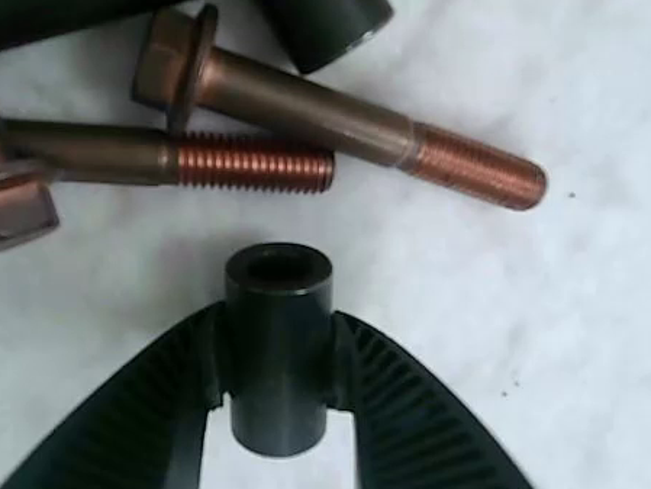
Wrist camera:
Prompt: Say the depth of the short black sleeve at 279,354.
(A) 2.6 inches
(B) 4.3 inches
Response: (B)

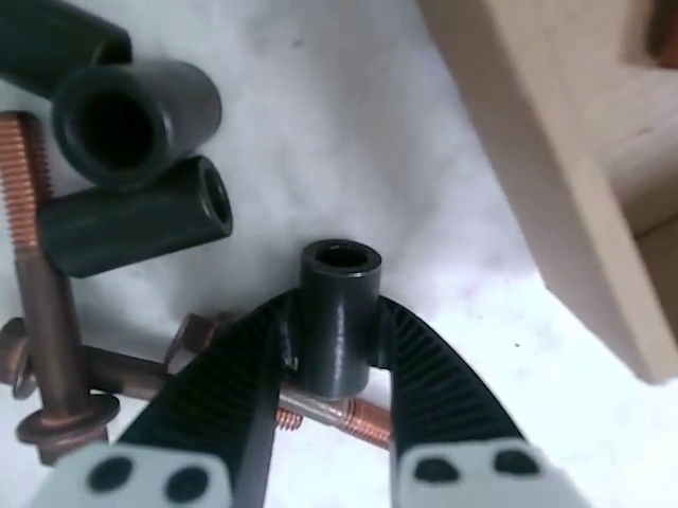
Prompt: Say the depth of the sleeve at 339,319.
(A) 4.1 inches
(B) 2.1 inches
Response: (A)

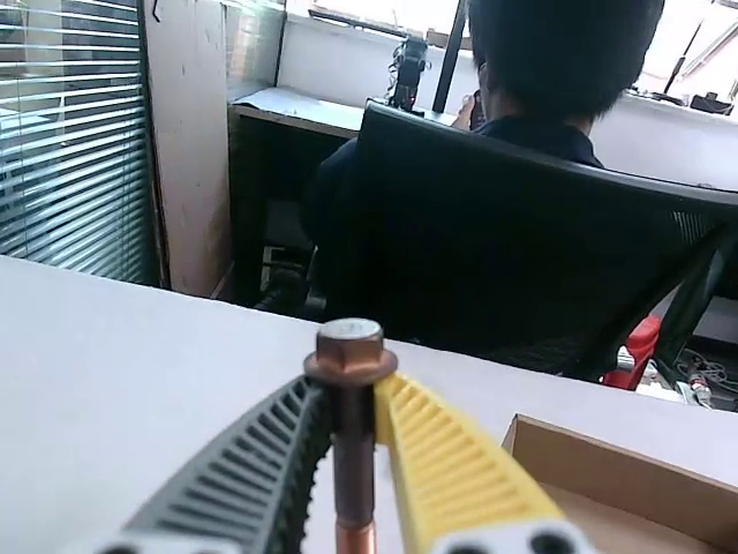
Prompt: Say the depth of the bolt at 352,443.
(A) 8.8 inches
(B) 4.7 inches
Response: (B)

